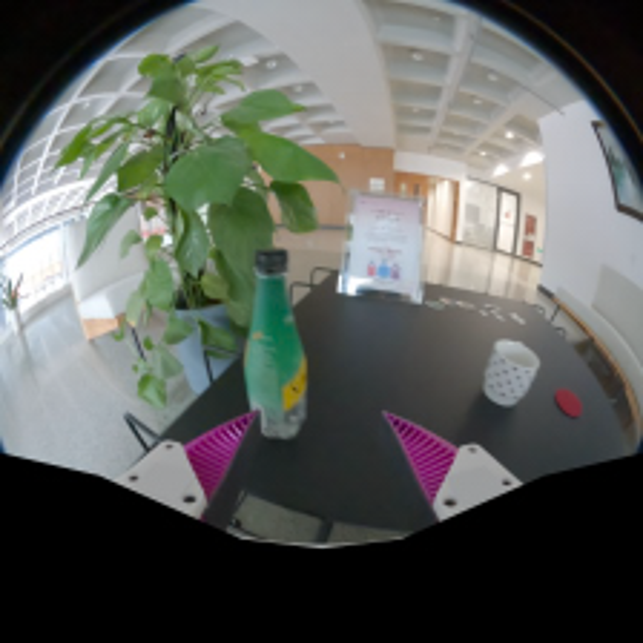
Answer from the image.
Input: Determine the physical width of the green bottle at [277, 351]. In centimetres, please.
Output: 4.9 cm.
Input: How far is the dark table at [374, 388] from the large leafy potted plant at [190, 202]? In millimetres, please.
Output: 433 mm.
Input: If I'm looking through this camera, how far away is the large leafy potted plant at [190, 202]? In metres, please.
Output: 0.355 m.
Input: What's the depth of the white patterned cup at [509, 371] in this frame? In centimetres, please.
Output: 28.7 cm.
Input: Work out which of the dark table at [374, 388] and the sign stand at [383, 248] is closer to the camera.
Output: The dark table.
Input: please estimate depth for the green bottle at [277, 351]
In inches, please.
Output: 8.8 in.
